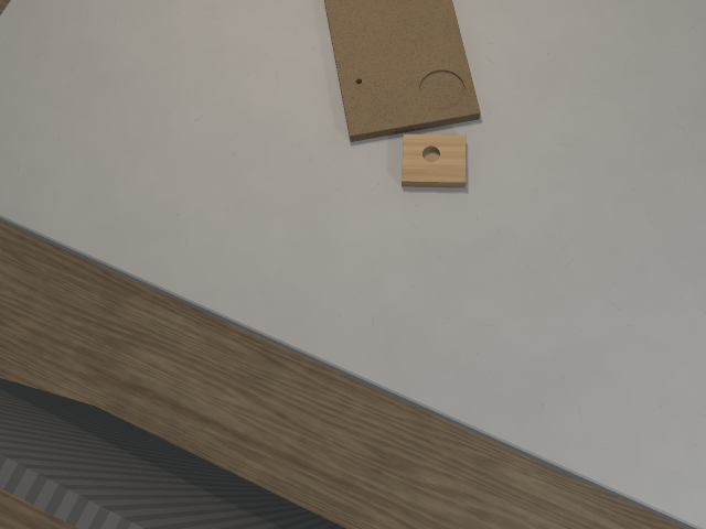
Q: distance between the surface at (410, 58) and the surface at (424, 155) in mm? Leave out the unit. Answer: 108
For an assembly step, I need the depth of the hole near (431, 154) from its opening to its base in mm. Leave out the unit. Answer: 9
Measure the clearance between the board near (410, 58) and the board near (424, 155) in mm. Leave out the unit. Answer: 8
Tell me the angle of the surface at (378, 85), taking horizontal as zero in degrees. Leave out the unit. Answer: 0
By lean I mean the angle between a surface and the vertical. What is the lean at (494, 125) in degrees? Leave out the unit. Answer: 90
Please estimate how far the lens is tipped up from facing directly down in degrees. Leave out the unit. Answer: 18
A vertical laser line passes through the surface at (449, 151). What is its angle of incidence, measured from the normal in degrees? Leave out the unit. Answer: 0
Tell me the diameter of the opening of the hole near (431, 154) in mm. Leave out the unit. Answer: 18
